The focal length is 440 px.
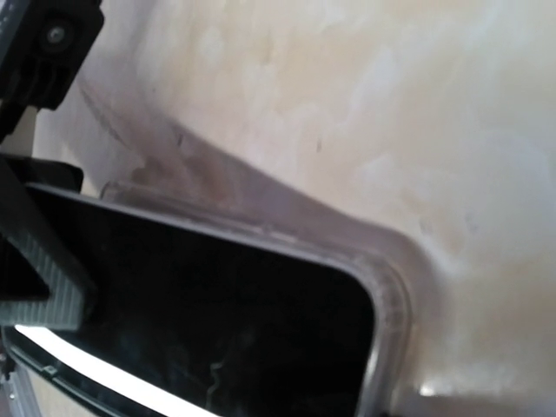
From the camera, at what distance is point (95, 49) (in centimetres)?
25.8

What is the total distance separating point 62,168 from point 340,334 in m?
0.14

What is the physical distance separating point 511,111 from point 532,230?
2.3cm

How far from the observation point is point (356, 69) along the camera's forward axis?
0.10m

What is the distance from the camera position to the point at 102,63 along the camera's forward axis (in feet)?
0.80

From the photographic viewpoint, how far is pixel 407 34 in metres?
0.09

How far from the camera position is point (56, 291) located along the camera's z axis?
13.0cm

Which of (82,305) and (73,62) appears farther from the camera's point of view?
(73,62)

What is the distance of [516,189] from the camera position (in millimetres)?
76

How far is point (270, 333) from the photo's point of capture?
0.10 meters

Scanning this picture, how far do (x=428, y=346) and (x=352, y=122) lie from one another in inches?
2.15

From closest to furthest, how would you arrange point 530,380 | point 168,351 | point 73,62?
point 530,380
point 168,351
point 73,62

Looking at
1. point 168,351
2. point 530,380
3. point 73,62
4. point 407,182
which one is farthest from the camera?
point 73,62

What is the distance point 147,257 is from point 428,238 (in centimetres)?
7.5

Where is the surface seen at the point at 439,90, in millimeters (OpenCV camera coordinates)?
(35, -25, 89)

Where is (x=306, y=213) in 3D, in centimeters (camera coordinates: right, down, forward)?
(0.9, 0.1, 11.7)

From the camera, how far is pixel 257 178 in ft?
0.43

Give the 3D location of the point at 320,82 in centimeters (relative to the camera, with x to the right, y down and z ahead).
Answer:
(1.2, -3.3, 11.4)

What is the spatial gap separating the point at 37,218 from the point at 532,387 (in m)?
0.15

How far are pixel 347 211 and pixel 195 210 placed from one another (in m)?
0.07

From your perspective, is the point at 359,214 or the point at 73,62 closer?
the point at 359,214

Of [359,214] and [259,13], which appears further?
[259,13]

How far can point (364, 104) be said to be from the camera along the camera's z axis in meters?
0.10
